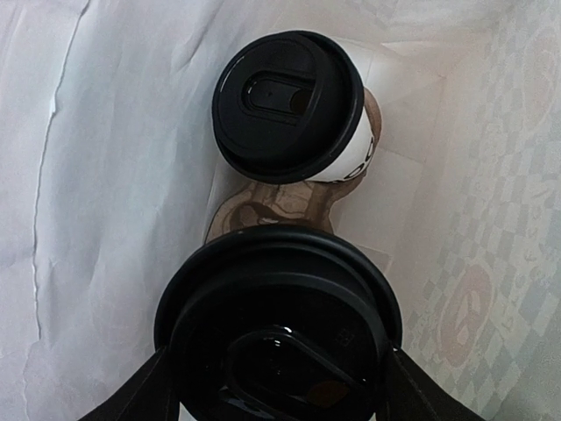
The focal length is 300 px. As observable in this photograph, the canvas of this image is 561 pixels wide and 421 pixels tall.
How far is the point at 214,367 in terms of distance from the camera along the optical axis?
84 millimetres

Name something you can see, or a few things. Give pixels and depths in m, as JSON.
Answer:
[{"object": "brown cardboard carrier", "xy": [289, 204], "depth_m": 0.251}]

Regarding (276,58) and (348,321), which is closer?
(348,321)

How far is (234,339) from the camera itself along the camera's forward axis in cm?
8.2

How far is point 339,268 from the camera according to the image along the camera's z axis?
90 mm

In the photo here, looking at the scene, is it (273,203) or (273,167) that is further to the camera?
(273,203)

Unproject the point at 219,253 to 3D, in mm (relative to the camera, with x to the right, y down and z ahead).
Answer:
(-17, 14, 93)

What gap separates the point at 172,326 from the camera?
9.2 centimetres

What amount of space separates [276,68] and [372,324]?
0.146 meters

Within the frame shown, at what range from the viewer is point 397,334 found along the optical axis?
0.299ft

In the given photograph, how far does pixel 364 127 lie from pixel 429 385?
0.166 metres

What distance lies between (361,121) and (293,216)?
0.333ft

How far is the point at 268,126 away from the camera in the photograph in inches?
6.54

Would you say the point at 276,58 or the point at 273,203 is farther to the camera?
the point at 273,203

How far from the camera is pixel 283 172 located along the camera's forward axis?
0.174 meters

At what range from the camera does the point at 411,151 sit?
0.833 feet

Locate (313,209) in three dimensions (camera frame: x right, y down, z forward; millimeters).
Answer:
(34, 1, 253)
